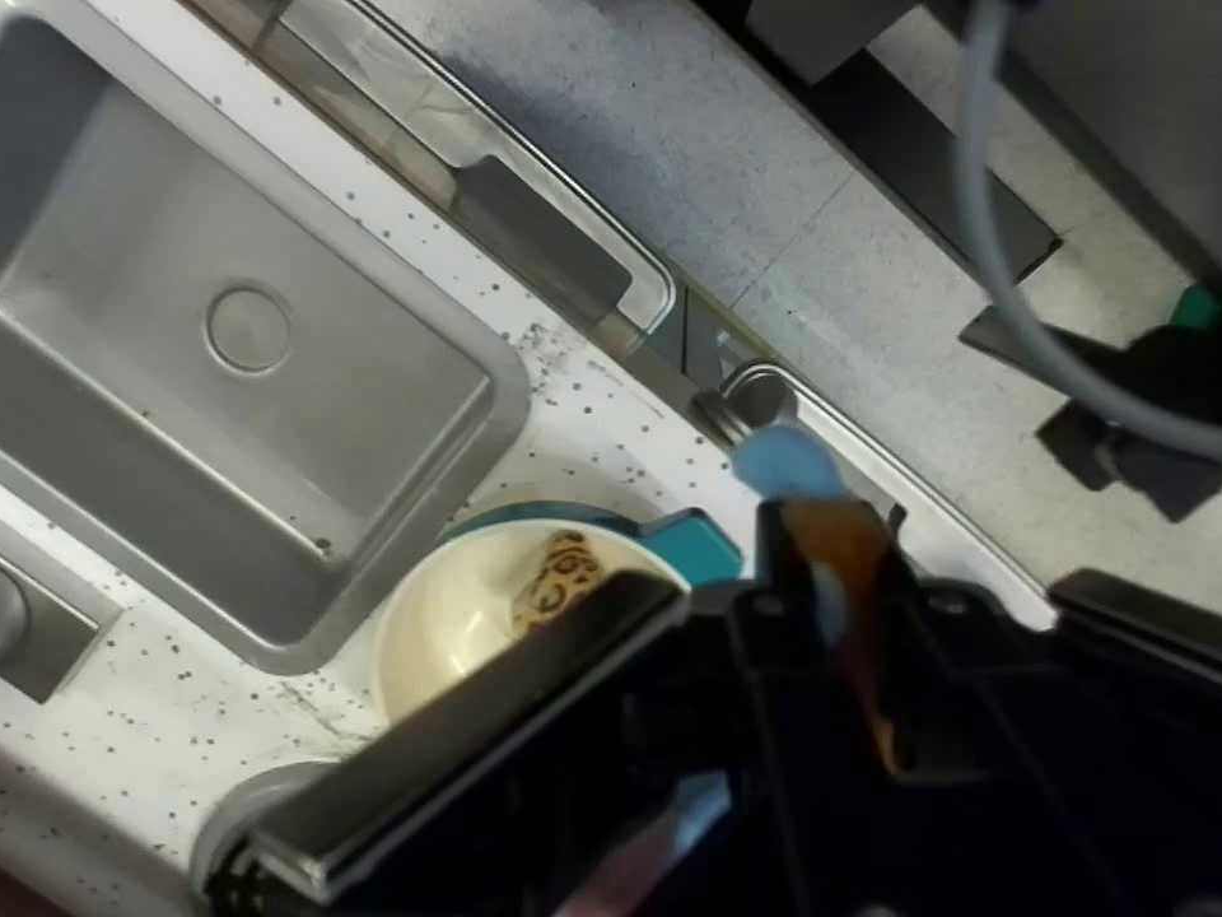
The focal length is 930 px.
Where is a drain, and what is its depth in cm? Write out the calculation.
Position in the image: (251, 326)
Edges: (248, 287), (248, 372)
Apparent span = 372 - 287 = 85 px
Physical span: about 4.1 cm
Distance = focal length * physical span / apparent span = 930 * 4.1 / 85 = 44.9 cm
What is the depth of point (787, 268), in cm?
91.7
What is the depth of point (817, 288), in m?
0.922
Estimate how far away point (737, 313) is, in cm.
93.4
